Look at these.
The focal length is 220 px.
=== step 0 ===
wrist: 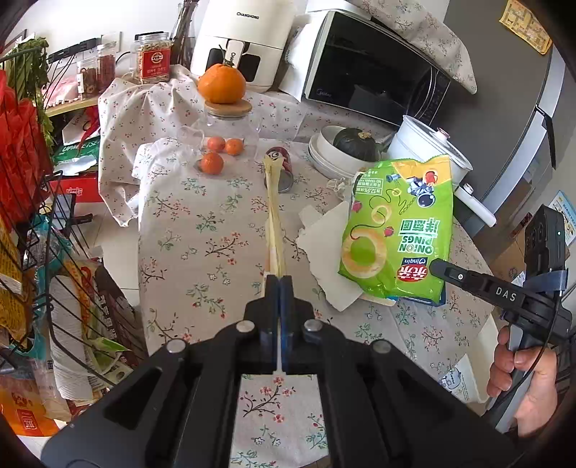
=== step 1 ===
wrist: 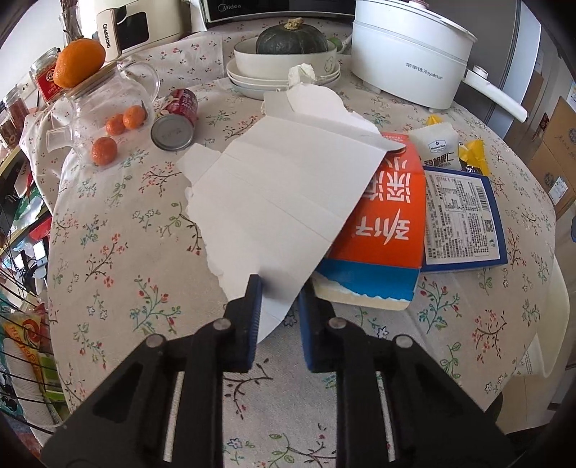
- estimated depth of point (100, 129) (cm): 26.1
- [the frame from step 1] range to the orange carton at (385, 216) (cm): 11.4
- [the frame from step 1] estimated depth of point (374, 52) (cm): 24.2
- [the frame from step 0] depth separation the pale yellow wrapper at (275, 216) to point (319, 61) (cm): 23.1
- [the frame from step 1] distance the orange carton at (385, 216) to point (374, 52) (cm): 30.8
